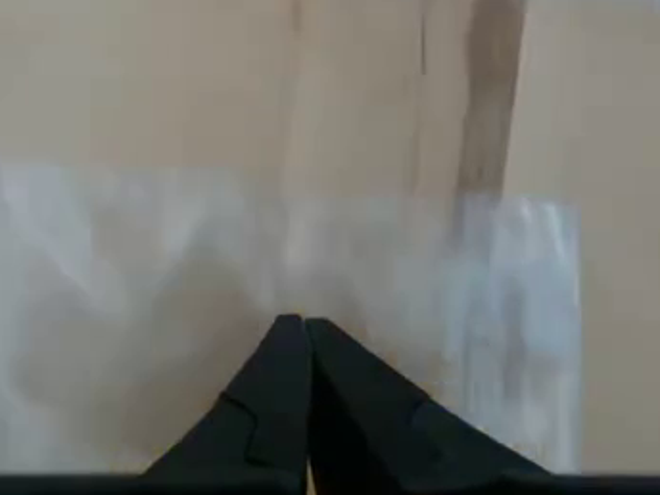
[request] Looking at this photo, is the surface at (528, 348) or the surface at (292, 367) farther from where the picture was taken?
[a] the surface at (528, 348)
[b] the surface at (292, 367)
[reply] a
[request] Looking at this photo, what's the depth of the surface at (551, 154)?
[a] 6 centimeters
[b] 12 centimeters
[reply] b
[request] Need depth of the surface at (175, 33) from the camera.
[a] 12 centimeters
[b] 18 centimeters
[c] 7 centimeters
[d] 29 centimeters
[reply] a
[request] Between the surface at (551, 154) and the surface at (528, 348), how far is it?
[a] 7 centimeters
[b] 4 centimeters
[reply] b
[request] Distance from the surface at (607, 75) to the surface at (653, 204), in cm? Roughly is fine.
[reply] 3 centimeters.
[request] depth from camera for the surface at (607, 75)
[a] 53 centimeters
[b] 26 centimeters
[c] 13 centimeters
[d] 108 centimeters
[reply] c
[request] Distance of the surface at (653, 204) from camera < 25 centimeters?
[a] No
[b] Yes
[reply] b
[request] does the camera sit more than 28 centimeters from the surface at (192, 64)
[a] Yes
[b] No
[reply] b
